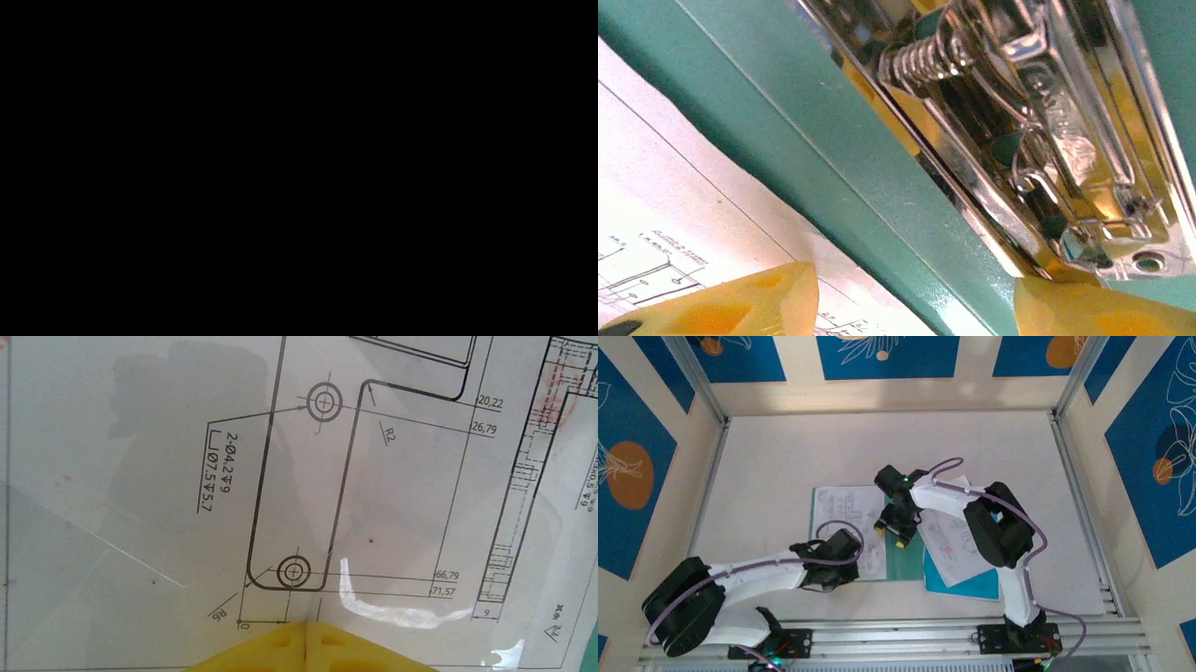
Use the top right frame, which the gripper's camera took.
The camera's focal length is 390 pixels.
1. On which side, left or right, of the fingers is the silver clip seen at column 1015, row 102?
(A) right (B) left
(A) right
